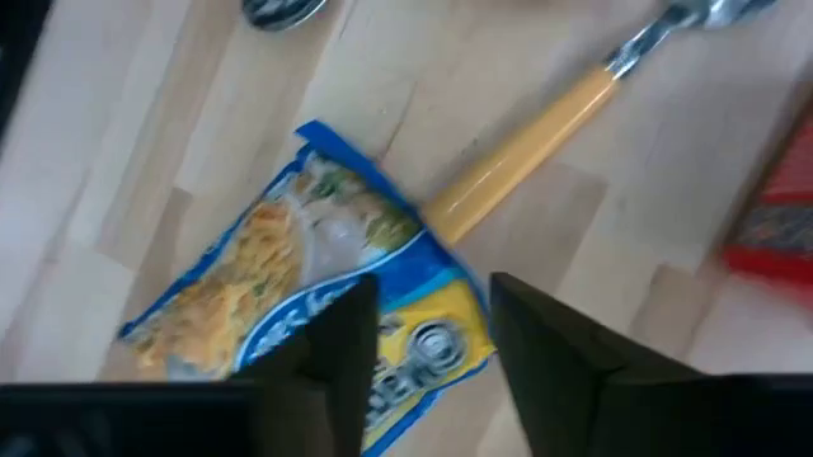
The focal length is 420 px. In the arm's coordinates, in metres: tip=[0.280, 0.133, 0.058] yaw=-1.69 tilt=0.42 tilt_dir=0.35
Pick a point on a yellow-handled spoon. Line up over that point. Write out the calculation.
Yellow-handled spoon: pixel (459, 208)
Going straight down, the gripper lands at: (456, 280)
Gap right in the image: about 0.000 m
Gap up in the image: about 0.026 m
Image right, in the arm's axes = (cos(yaw), sin(yaw)) = (cos(-1.69), sin(-1.69)) = (-0.119, -0.993)
Image up, in the arm's axes = (-sin(yaw), cos(yaw)) = (0.993, -0.119)
Move = gap right * image right + gap up * image up = 0.000 * (-0.119, -0.993) + 0.026 * (0.993, -0.119) = (0.026, -0.003) m
Target = tip + move = (0.280, 0.133) + (0.026, -0.003) = (0.306, 0.130) m
Length of the move = sqrt(0.026^2 + (-0.003)^2) = 0.026 m
Lined up already (within 0.02 m)? 0.026 >= 0.02, so no
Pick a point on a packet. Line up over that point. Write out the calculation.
Packet: pixel (328, 229)
Going straight down, the gripper lands at: (456, 280)
Gap right in the image: about -0.047 m
Gap up in the image: about 0.019 m
Image right, in the arm's axes = (cos(yaw), sin(yaw)) = (cos(-1.69), sin(-1.69)) = (-0.119, -0.993)
Image up, in the arm's axes = (-sin(yaw), cos(yaw)) = (0.993, -0.119)
Move = gap right * image right + gap up * image up = -0.047 * (-0.119, -0.993) + 0.019 * (0.993, -0.119) = (0.024, 0.044) m
Target = tip + move = (0.280, 0.133) + (0.024, 0.044) = (0.304, 0.177) m
Length of the move = sqrt(0.024^2 + 0.044^2) = 0.050 m
Lined up already (within 0.02 m)? 0.050 >= 0.02, so no
